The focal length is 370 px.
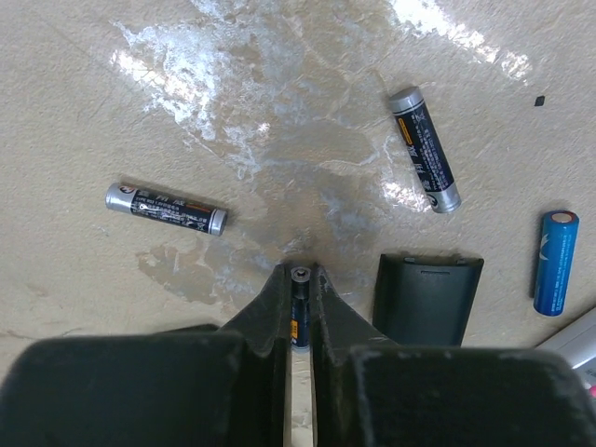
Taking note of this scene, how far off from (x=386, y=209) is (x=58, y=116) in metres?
0.119

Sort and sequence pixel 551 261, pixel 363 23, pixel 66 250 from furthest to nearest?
pixel 66 250 > pixel 551 261 > pixel 363 23

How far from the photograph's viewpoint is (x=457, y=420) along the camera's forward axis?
0.030 m

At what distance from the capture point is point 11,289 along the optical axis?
168mm

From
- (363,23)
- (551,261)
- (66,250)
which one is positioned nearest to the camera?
(363,23)

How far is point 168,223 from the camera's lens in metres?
0.133

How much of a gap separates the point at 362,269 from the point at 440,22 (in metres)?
0.089

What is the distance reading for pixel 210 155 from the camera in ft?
0.417

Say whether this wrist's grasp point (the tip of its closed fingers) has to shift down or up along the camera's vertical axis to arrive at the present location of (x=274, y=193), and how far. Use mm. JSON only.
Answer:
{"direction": "up", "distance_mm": 31}

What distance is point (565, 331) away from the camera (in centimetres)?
15.3

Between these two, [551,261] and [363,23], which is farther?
[551,261]

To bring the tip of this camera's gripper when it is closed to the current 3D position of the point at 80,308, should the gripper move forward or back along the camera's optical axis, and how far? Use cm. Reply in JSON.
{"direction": "forward", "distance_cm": 2.2}

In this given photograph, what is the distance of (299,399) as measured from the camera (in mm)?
197

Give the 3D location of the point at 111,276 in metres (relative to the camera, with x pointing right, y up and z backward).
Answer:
(-0.085, -0.021, -0.159)

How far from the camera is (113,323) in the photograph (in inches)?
6.91

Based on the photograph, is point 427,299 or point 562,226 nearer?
point 562,226

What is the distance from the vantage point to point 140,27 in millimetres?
108

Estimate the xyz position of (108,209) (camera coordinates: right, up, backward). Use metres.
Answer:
(-0.077, 0.008, -0.142)

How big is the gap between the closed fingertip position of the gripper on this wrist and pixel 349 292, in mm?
23

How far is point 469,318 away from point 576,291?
43 millimetres

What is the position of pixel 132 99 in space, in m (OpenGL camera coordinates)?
(-0.056, 0.043, -0.119)

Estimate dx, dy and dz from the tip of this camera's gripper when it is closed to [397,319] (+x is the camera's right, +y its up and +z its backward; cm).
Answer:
(3.9, -2.0, -0.2)

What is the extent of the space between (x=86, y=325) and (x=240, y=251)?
0.310 feet

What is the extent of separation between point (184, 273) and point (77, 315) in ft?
0.212

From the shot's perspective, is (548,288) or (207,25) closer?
(207,25)

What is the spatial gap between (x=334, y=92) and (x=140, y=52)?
0.061 m

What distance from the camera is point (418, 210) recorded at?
0.437ft
